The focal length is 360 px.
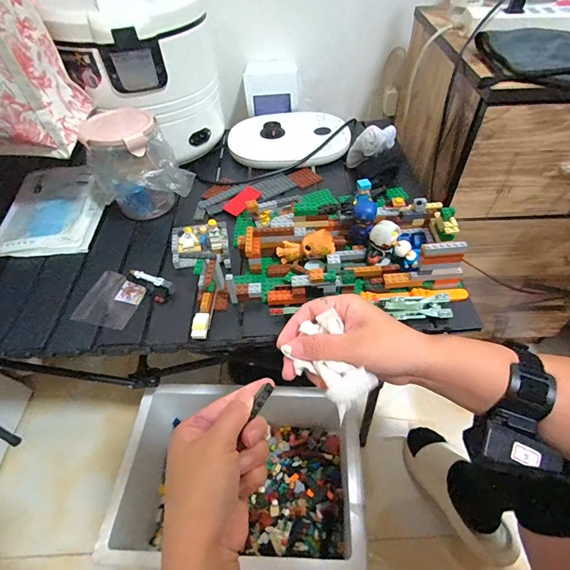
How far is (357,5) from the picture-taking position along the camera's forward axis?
798 mm

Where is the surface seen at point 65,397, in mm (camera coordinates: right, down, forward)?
(-545, 282, 916)

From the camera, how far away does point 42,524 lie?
74.2cm

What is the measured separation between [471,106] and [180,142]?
0.458m

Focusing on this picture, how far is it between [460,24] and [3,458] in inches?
49.60

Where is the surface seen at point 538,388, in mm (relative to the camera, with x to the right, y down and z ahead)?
(209, 86, 293)

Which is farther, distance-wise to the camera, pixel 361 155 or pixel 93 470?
pixel 93 470

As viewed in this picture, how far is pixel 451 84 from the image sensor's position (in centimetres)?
58.2

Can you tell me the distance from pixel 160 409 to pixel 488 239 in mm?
753

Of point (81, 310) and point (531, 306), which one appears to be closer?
point (81, 310)

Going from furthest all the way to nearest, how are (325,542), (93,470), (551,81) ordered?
(93,470) → (325,542) → (551,81)

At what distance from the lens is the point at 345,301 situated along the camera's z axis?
1.075 ft

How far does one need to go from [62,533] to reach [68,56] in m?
0.856

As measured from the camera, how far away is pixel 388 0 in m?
0.759

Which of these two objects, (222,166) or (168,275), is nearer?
(168,275)

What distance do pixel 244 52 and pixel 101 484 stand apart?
3.404 ft

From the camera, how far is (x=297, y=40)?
0.881m

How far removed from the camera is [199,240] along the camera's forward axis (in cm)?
53.9

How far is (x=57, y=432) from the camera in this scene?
2.788 feet

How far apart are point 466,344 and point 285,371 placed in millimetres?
159

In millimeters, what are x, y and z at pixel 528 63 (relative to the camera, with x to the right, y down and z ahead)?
(324, -295, 485)

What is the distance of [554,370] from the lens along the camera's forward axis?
0.304 m

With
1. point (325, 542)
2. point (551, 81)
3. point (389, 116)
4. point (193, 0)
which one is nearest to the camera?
point (551, 81)
